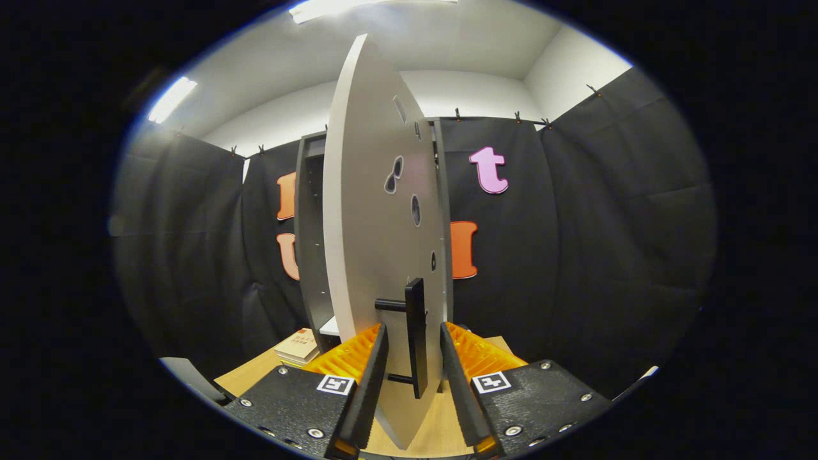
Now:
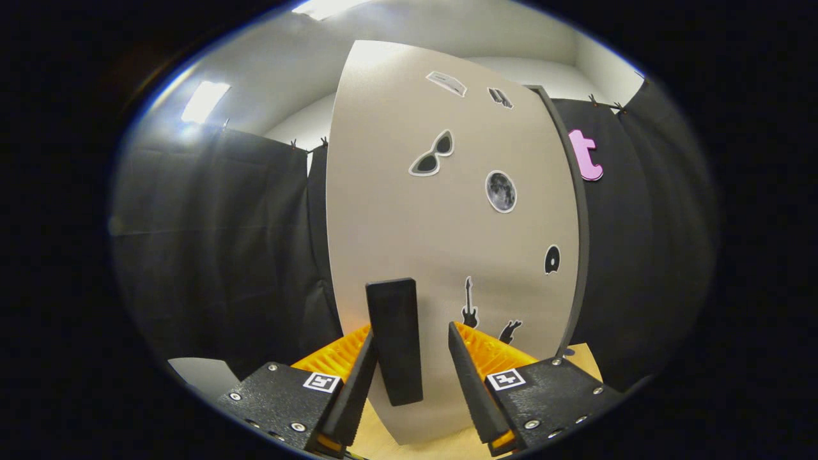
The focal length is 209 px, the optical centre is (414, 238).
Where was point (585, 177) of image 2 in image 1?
[487, 191]
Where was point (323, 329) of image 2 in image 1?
[260, 328]
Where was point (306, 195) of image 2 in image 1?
[241, 201]
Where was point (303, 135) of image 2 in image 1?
[239, 141]
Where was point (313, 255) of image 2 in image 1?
[245, 258]
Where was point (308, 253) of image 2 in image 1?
[241, 257]
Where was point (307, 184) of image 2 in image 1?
[242, 190]
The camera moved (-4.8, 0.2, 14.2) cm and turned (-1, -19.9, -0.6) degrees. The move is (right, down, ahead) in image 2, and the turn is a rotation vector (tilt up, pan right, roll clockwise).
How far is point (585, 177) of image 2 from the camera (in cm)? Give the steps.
Same point in image 1: (487, 191)
Lens distortion: too large to triangulate
Estimated depth ≈ 61.2 cm
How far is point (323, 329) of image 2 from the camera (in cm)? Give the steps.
Same point in image 1: (260, 328)
Lens distortion: too large to triangulate
Estimated depth ≈ 103.0 cm
